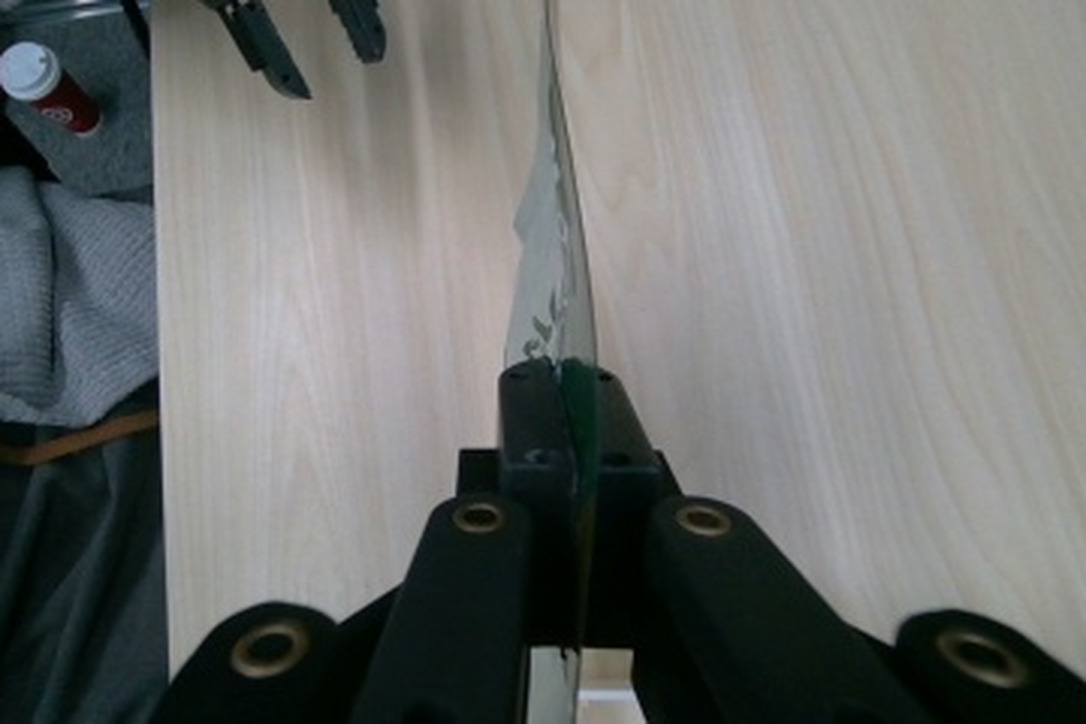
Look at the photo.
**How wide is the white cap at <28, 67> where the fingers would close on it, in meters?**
0.09 m

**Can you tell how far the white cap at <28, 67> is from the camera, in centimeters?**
98 cm

